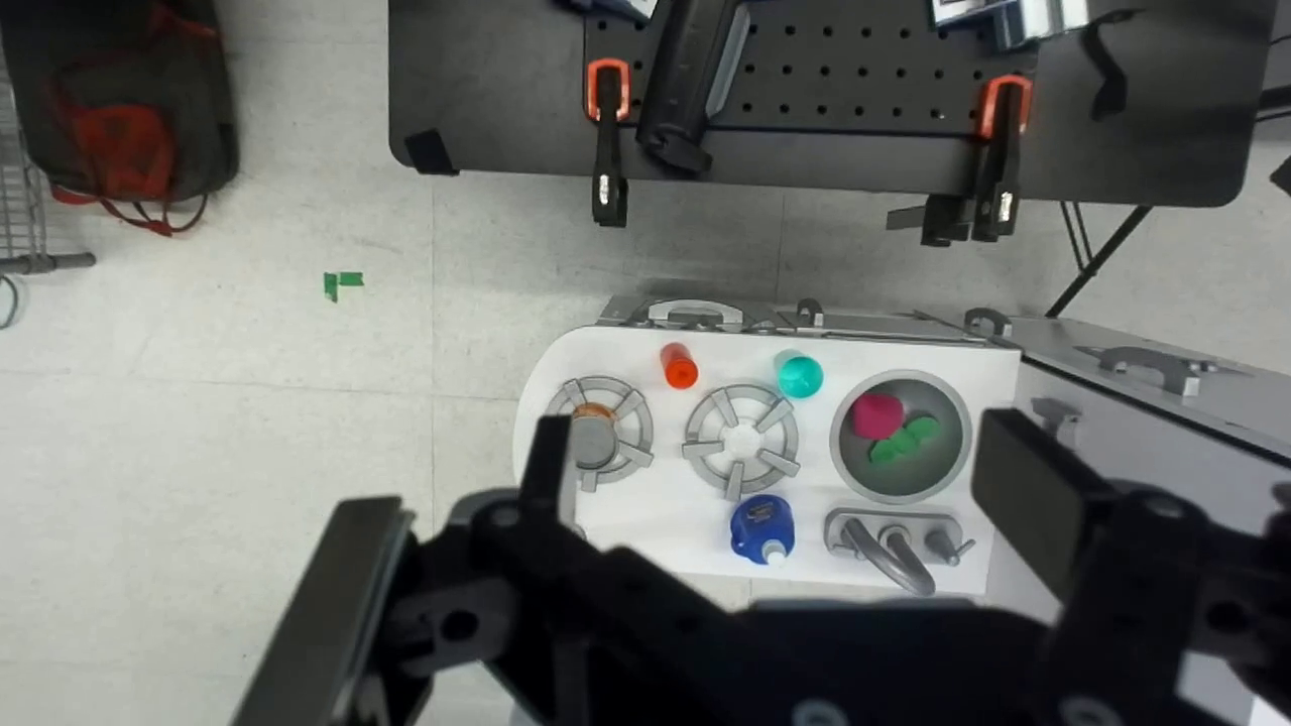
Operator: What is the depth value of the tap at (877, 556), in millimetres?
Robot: about 818 mm
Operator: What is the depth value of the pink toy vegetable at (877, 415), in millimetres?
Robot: about 862 mm
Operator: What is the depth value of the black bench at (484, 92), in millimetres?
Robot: about 540 mm
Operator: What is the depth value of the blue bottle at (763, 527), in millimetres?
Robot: about 843 mm
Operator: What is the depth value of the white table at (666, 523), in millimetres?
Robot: about 906 mm
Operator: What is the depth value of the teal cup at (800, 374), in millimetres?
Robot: about 823 mm
